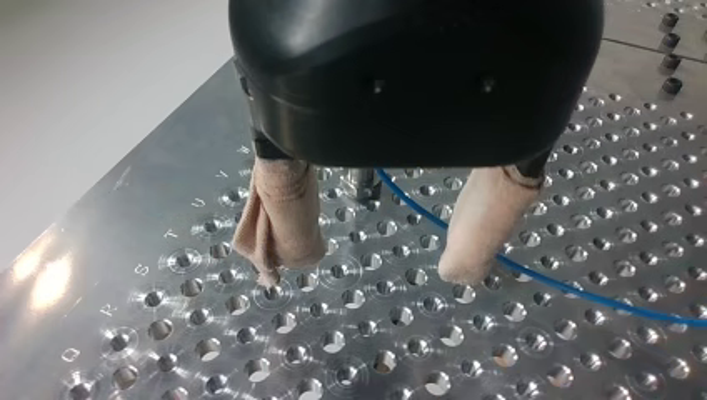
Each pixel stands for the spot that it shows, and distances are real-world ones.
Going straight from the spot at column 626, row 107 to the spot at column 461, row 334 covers 19 centimeters.
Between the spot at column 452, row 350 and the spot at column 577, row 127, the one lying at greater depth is the spot at column 577, row 127.
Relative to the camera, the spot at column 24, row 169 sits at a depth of 24 centimeters.
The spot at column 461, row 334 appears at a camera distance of 19 centimeters.
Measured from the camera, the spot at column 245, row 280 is 20 centimeters away.
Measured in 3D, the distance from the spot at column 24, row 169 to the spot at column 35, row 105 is 5 centimeters.
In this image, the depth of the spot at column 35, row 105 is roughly 27 centimeters.
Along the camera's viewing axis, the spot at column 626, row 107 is 30 centimeters out.
